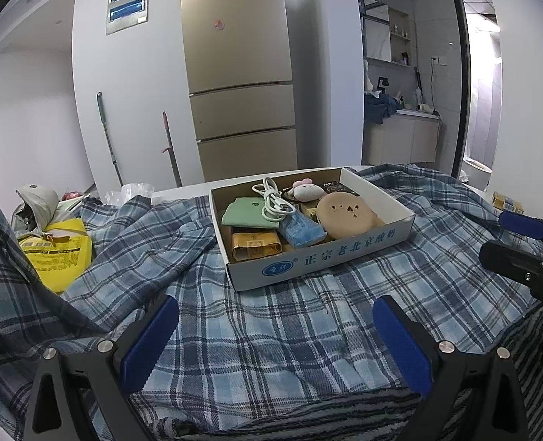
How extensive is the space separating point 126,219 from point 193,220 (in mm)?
109

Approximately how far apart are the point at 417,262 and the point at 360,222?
0.297ft

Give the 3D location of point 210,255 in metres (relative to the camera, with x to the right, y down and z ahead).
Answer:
(-0.078, 0.044, 0.288)

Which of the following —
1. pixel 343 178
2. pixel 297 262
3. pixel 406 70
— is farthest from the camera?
pixel 406 70

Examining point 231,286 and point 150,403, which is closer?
point 150,403

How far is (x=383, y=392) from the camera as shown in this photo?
11.2 centimetres

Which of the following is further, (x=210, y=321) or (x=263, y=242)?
(x=263, y=242)

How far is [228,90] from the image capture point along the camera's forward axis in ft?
3.301

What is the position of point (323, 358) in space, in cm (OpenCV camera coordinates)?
(4.0, 10.7, 15.7)

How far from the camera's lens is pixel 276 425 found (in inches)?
3.58

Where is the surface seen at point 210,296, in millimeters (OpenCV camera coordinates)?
(-61, 76, 222)

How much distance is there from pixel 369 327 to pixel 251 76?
1.159 metres

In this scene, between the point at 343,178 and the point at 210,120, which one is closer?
the point at 343,178

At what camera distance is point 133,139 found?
1.410 meters

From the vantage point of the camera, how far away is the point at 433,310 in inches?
7.11

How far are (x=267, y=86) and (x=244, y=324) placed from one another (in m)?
1.143

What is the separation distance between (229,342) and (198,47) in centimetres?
119.2

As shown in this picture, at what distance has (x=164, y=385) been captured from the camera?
0.133 meters

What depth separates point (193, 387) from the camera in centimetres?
14.1

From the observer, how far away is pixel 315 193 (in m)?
0.319

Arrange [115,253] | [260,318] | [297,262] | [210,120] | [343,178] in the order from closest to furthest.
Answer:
[260,318], [297,262], [115,253], [343,178], [210,120]

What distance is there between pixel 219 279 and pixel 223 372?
11.1 centimetres

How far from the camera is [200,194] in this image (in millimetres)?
473
